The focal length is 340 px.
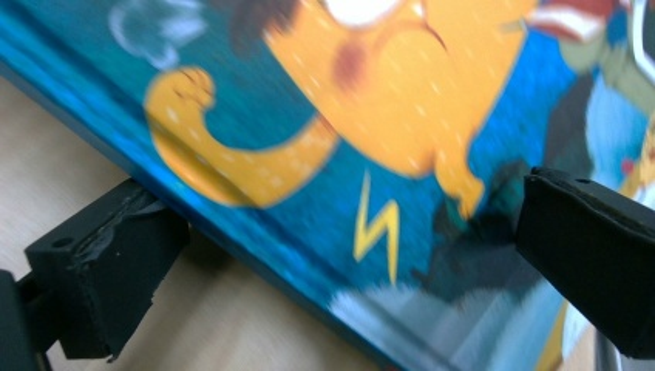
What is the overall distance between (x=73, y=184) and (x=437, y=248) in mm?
102

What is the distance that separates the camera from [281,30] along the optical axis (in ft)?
0.238

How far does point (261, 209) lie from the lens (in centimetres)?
7.5

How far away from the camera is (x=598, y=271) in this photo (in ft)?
0.215

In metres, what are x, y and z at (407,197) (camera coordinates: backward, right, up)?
(-0.081, 0.019, -0.003)

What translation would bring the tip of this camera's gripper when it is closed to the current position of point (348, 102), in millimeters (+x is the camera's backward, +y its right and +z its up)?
(31, 0, 14)

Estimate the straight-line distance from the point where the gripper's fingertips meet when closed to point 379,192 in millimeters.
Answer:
30

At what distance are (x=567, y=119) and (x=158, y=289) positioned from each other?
12.9 cm

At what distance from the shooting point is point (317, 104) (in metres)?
0.074

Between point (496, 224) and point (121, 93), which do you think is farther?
point (496, 224)

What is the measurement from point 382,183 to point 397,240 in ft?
0.047

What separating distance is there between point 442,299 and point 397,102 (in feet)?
0.166

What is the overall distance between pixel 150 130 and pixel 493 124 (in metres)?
0.084

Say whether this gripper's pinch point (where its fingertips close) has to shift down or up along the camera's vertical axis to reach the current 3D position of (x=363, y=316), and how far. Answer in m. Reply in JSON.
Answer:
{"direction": "down", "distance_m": 0.035}

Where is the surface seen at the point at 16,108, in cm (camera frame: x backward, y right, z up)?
(-9.9, -9.3, 2.3)

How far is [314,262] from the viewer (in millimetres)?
74

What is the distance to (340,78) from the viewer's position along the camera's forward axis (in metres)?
0.076

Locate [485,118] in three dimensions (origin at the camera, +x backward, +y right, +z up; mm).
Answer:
(-90, 42, 18)

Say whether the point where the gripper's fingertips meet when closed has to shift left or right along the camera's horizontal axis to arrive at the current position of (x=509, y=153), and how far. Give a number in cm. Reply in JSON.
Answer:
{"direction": "right", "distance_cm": 4.5}

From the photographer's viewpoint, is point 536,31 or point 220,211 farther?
point 536,31

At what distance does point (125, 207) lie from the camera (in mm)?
64

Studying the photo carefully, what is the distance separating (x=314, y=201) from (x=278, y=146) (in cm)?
1.4

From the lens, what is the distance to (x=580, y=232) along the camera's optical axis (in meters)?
0.069

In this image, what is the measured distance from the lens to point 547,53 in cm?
9.8
